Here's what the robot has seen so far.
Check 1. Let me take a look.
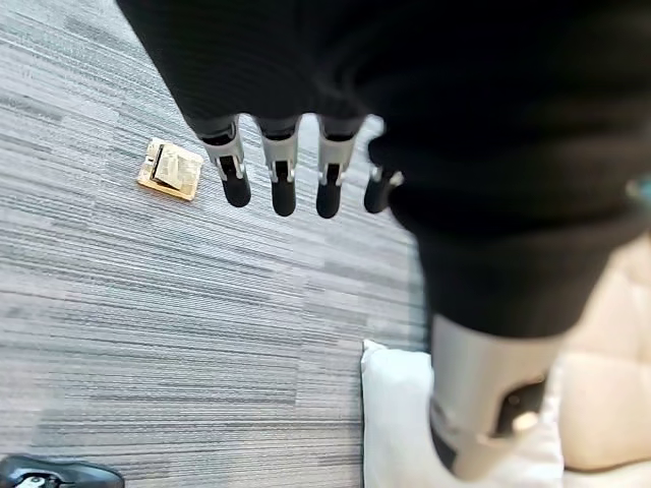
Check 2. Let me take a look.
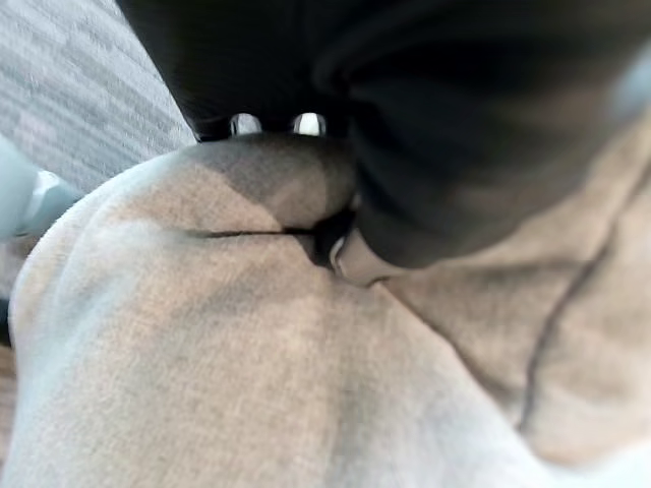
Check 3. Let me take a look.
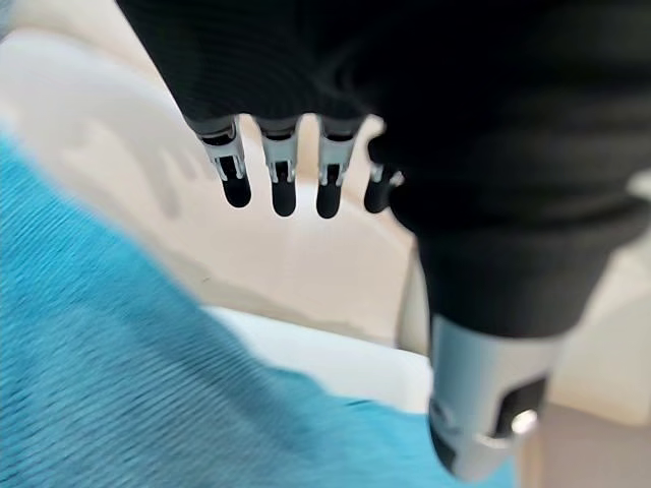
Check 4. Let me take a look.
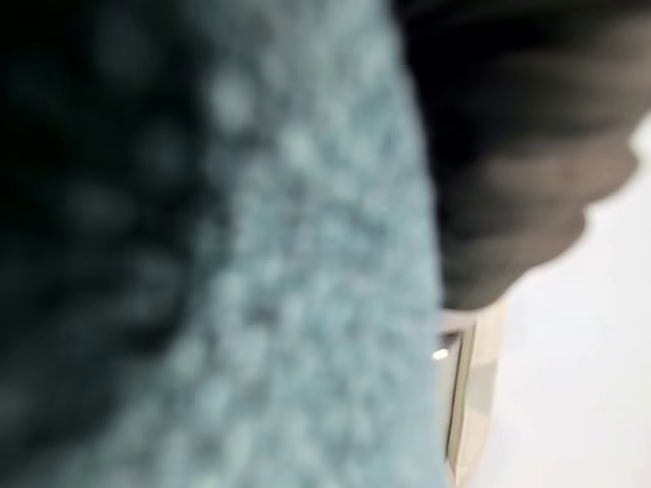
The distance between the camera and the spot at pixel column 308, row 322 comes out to 7 centimetres.
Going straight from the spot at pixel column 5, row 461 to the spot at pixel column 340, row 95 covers 8 centimetres.
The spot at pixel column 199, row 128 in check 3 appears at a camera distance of 11 centimetres.
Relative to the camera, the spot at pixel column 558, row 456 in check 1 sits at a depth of 55 centimetres.
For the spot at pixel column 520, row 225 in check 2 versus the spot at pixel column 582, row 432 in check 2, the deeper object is the spot at pixel column 582, row 432 in check 2.
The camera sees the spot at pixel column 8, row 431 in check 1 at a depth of 45 centimetres.
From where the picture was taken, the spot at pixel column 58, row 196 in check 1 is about 53 centimetres away.
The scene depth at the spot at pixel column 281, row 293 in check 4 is 7 centimetres.
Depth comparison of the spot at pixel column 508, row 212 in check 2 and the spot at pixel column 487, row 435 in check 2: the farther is the spot at pixel column 487, row 435 in check 2.
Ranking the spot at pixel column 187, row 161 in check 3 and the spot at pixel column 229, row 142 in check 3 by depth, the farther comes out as the spot at pixel column 187, row 161 in check 3.
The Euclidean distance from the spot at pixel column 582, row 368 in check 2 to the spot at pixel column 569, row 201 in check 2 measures 5 centimetres.
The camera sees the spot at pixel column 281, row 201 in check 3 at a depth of 19 centimetres.
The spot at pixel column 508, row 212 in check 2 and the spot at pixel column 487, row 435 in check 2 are 6 centimetres apart.
